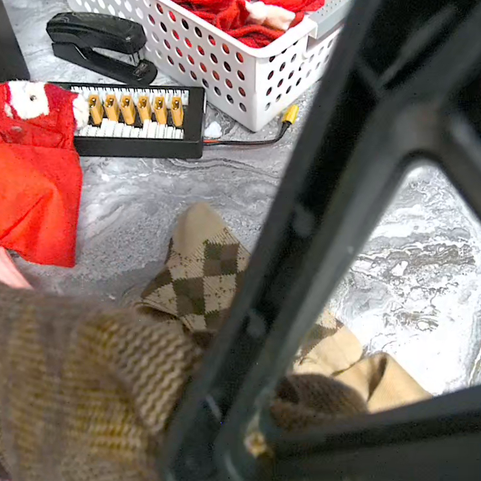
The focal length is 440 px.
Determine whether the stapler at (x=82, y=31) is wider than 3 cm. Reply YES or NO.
YES

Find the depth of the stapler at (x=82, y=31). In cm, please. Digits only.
40.3

